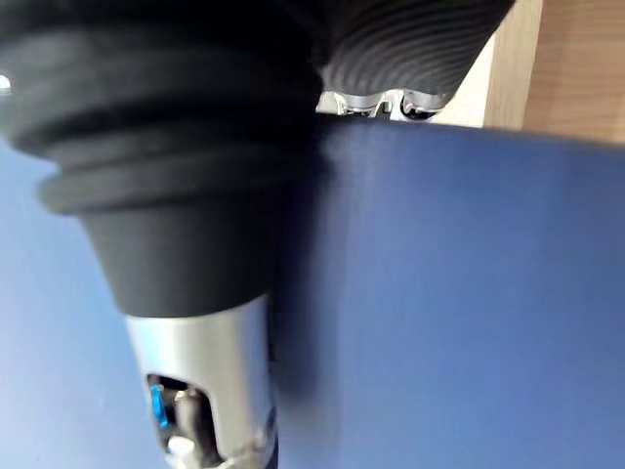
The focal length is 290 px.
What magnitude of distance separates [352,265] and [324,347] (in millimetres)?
43

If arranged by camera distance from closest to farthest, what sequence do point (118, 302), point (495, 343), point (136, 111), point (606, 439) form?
point (136, 111) → point (118, 302) → point (495, 343) → point (606, 439)

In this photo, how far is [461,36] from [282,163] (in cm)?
8.7

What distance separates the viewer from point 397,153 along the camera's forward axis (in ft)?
0.357

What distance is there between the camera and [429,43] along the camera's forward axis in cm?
9.9

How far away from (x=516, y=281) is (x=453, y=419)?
0.064 meters

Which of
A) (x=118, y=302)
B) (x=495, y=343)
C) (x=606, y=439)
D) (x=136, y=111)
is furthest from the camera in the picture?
(x=606, y=439)

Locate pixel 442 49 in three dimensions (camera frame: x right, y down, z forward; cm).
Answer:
(4.9, -6.9, 10.3)

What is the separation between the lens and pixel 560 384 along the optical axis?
10.6 cm

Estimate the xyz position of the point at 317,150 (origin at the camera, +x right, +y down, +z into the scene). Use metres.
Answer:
(0.005, -0.036, 0.112)

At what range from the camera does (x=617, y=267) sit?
10.6cm

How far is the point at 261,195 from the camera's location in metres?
0.064

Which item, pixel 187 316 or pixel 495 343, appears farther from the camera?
pixel 495 343

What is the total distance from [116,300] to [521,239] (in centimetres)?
13.3

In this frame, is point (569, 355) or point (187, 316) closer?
point (187, 316)

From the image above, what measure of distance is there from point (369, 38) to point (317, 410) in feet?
0.505

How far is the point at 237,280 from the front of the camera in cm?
6.7

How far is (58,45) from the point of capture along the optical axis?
4.3 cm

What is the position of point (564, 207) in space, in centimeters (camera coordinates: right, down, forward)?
(9.3, -1.3, 10.4)

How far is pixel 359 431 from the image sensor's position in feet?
0.480

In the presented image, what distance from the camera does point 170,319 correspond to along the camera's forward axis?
0.216ft

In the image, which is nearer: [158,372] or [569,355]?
[158,372]

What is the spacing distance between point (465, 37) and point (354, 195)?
64 mm
